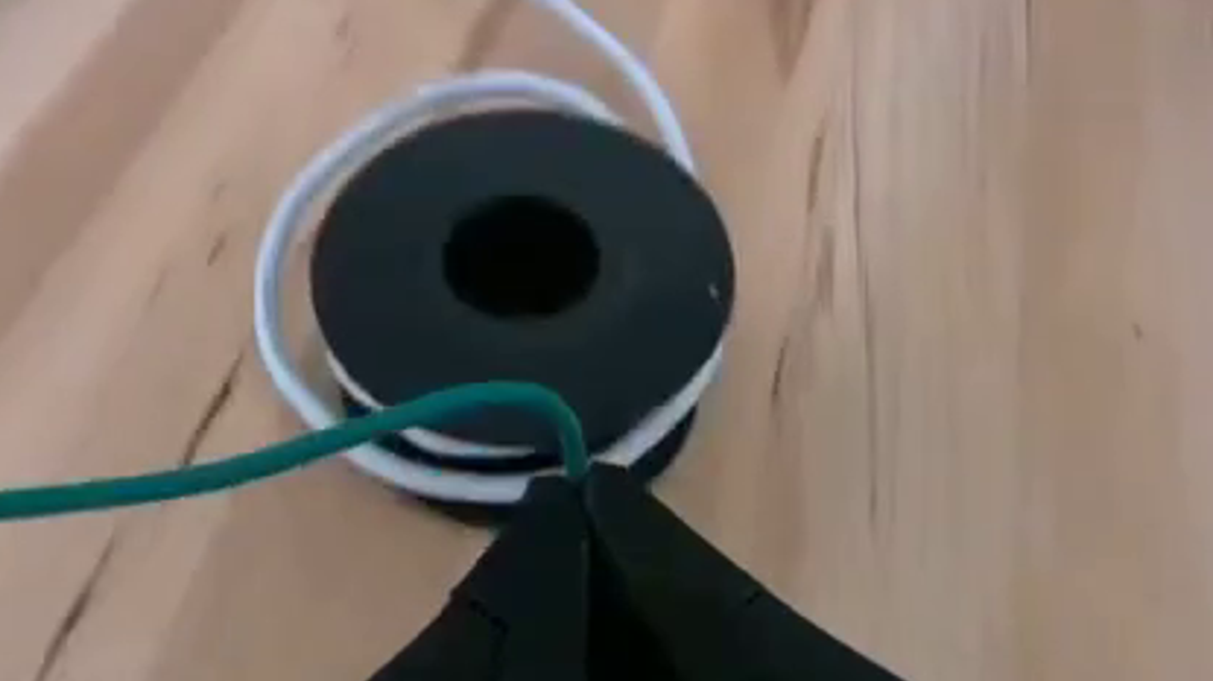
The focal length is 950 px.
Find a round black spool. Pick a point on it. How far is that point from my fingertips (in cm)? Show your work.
Where the fingertips would meet: at (583, 522), depth ~ 11.0 cm
Round black spool: at (524, 261), depth ~ 16.1 cm
Ahead = object depth - fingertip depth = 16.1 - 11.0 = 5.1 cm
Right of the fingertips ~ -0.5 cm
Down from the fingertips ~ -3.5 cm
Total distance = sqrt(ahead**2 + right**2 + down**2) = sqrt(5.1**2 + (-0.5)**2 + (-3.5)**2) = 6.2 cm
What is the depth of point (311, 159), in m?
0.209
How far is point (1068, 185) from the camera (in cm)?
20.3
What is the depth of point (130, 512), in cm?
16.5
